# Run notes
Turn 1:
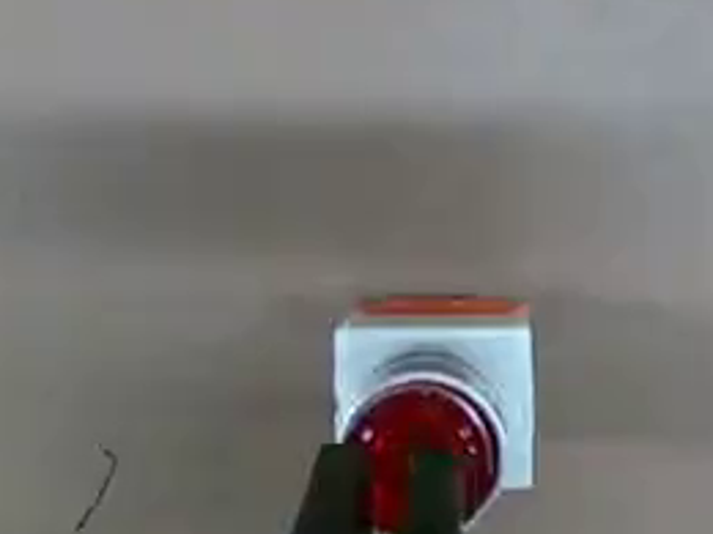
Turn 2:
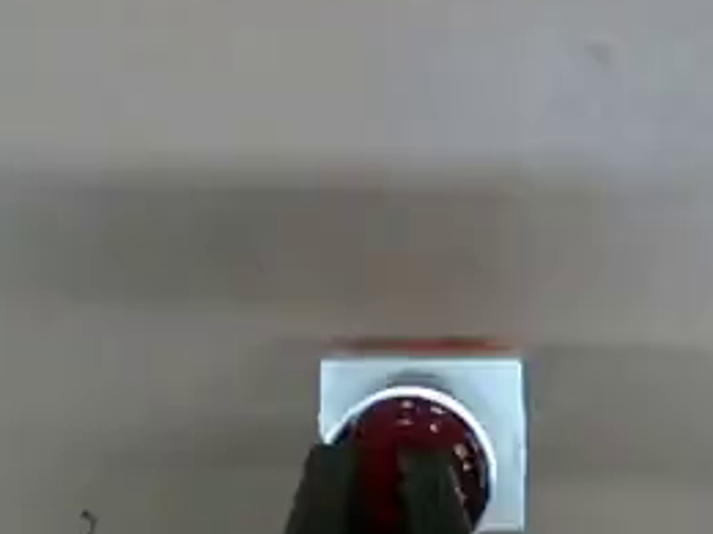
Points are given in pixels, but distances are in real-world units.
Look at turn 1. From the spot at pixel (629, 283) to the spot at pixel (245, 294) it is 8.9 cm.
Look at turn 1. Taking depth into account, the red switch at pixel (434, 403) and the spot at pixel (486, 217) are 7.3 cm apart.
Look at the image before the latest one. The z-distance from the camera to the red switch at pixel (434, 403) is 18.2 cm.
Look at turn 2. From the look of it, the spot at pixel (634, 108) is 23.1 cm from the camera.
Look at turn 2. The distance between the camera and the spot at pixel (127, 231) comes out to 24.9 cm.
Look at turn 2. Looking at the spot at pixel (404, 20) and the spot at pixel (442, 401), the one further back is the spot at pixel (404, 20).
